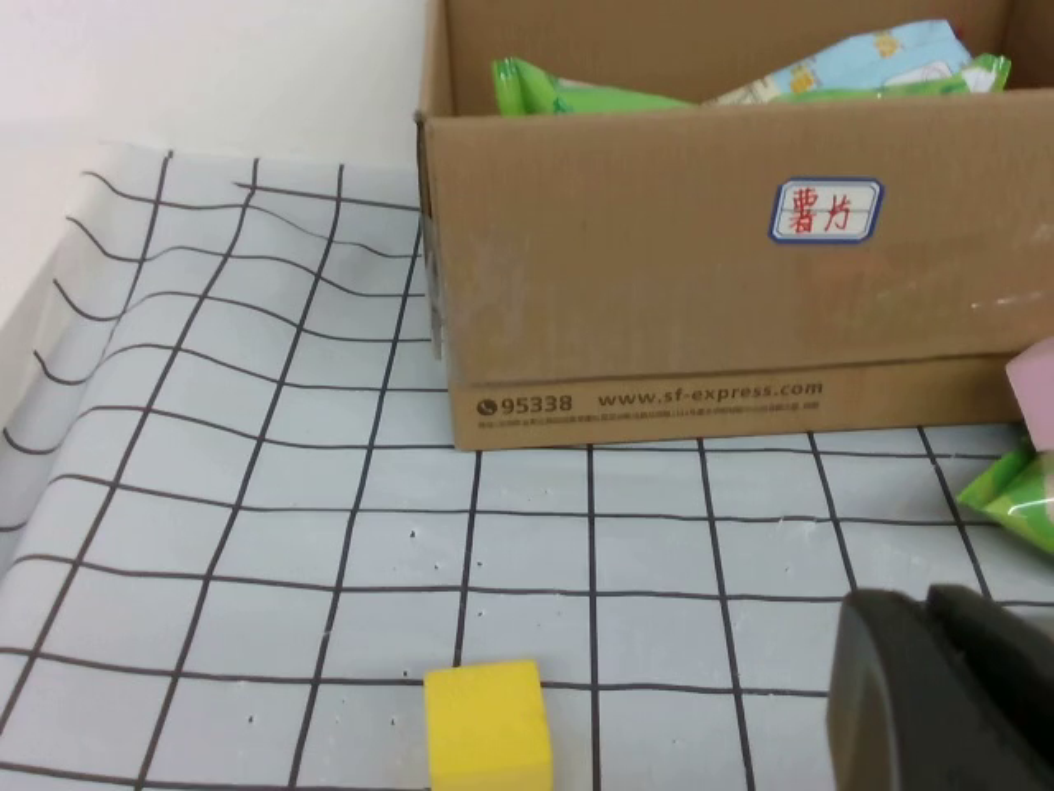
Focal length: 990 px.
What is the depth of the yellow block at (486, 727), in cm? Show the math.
Real size ~ 3.6 cm
Edge pixels: (425, 731), (548, 724)
Size in the image = sqrt((548 - 425)**2 + (731 - 724)**2) = 123 px
Distance = focal length * real size / size in the image = 990 * 3.6 / 123 = 29.0 cm
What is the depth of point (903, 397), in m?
0.423
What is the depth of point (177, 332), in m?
0.485
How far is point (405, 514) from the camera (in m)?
0.403
